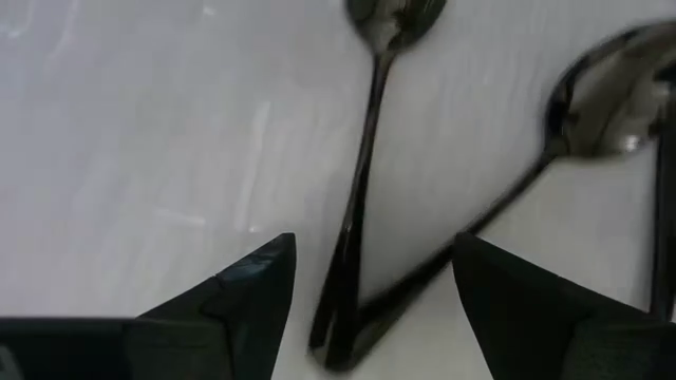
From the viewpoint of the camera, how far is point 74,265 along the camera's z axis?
0.13m

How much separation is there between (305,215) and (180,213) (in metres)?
0.05

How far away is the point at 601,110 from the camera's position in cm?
11.4

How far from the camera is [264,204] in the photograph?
12.8cm

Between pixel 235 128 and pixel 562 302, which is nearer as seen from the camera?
pixel 562 302

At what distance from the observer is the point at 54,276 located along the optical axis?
0.13 meters

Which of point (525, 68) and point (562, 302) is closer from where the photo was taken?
point (562, 302)

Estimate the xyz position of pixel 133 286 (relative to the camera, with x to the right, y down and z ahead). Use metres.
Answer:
(-0.078, 0.035, 0.128)

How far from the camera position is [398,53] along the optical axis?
0.13m

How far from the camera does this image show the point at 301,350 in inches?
4.99

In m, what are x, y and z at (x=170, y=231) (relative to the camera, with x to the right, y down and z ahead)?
(-0.064, 0.015, 0.128)

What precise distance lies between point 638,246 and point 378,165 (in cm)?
10.2

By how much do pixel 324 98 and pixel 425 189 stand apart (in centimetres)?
5.1

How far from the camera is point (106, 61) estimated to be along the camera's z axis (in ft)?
0.42

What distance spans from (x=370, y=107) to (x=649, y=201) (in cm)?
11.0

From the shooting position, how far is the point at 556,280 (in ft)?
0.24

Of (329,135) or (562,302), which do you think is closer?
(562,302)

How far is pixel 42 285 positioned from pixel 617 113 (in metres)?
0.21

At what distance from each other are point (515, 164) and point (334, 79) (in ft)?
0.25

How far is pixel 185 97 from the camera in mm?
129

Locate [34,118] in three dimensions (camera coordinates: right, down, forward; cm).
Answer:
(-11.7, -2.8, 12.9)
